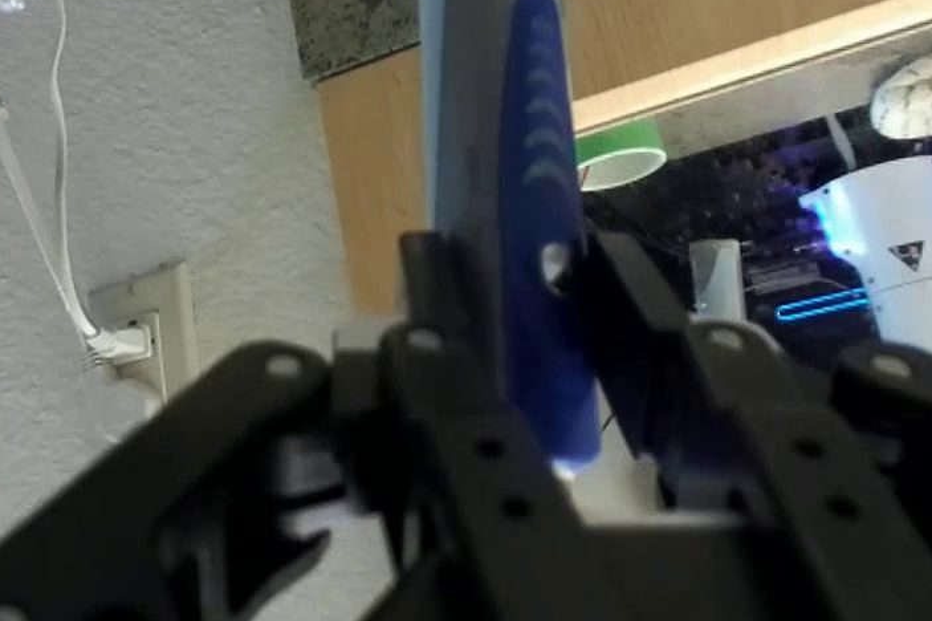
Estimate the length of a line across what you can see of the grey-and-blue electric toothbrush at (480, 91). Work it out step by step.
Actual span ≈ 2.4 cm
Endpoints: (424, 95), (568, 86)
Apparent span = √((568 - 424)² + (95 - 86)²) = 144 px
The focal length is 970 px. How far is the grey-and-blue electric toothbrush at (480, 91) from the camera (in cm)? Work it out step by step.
Depth = focal length · actual span / apparent span = 970 · 2.4 / 144 = 16.2 cm
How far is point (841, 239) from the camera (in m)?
1.23
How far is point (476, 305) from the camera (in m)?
0.15
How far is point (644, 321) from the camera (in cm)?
13.1
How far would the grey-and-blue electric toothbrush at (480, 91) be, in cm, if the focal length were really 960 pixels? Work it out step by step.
Depth = focal length · actual span / apparent span = 960 · 2.4 / 144 = 16.0 cm
